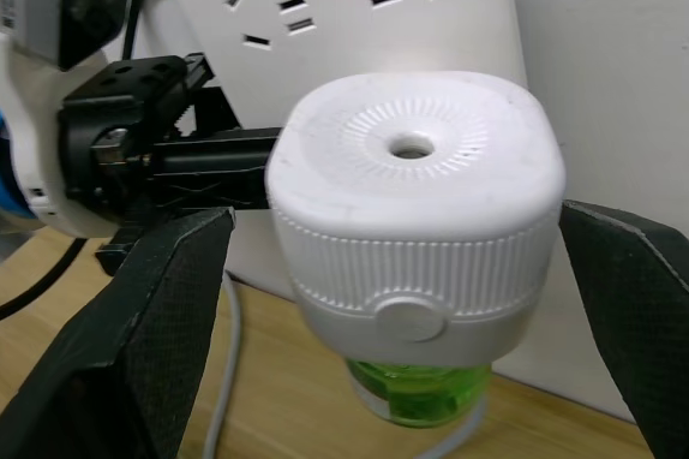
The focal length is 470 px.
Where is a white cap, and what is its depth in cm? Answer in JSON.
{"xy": [415, 183], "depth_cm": 8.2}
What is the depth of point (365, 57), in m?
0.132
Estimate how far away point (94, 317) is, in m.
0.062
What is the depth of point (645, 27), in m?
0.154
